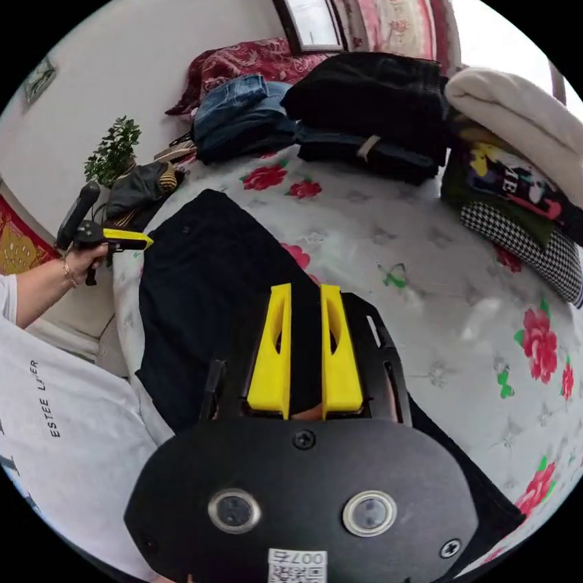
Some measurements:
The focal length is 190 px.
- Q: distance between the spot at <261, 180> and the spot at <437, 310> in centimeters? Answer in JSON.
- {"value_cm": 55.8}
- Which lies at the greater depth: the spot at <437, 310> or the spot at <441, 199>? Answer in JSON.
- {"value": "spot at <441, 199>"}
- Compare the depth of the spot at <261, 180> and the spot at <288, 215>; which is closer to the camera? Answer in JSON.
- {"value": "spot at <288, 215>"}
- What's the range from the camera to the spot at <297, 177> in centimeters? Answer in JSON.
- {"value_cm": 48.6}
